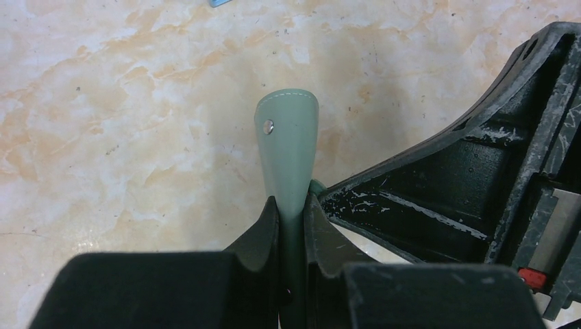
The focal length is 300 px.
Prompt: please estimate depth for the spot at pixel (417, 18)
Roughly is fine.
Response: 24 centimeters

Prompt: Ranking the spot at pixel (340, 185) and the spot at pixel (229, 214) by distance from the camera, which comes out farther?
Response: the spot at pixel (229, 214)

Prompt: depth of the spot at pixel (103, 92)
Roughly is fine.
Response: 19 centimeters

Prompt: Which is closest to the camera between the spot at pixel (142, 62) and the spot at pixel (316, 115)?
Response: the spot at pixel (316, 115)

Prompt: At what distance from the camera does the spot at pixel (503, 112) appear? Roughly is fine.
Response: 11 centimeters

